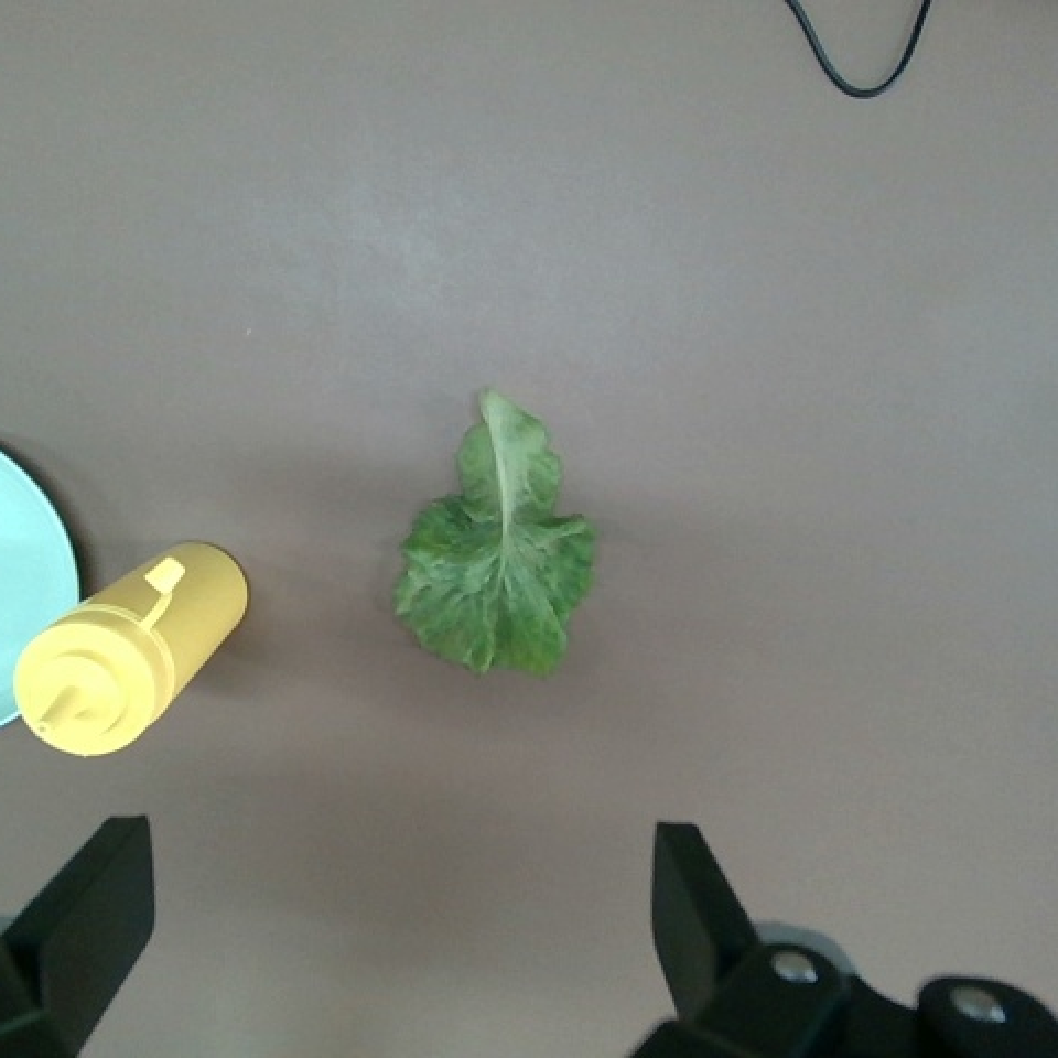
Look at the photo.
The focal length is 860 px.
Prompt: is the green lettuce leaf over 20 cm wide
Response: no

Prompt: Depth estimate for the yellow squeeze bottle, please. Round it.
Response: about 36 cm

